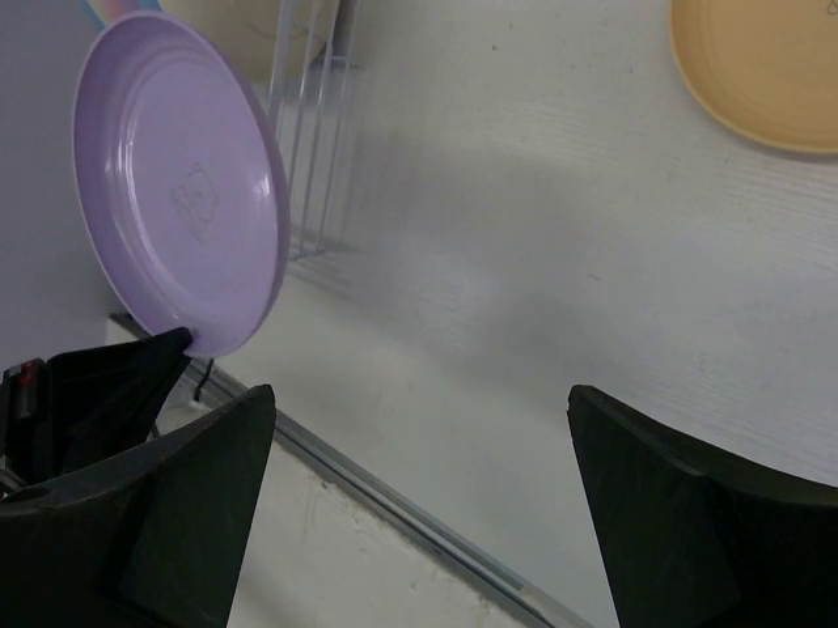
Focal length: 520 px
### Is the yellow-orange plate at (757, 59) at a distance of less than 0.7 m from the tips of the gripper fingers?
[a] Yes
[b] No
a

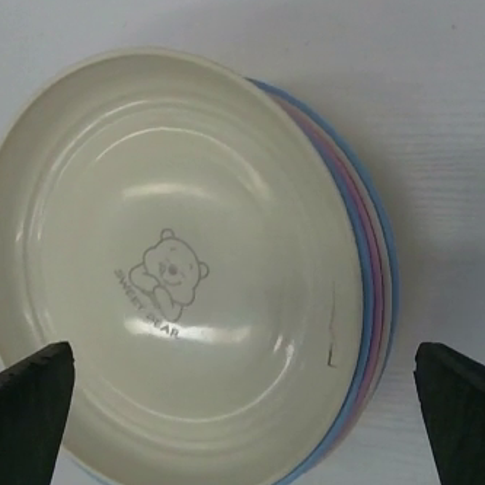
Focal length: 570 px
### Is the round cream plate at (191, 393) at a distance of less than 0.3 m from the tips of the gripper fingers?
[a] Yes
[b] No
a

